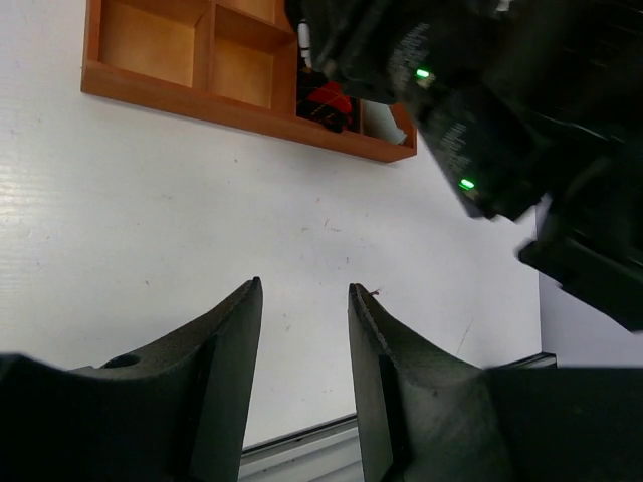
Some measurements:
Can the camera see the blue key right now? nope
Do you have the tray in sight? yep
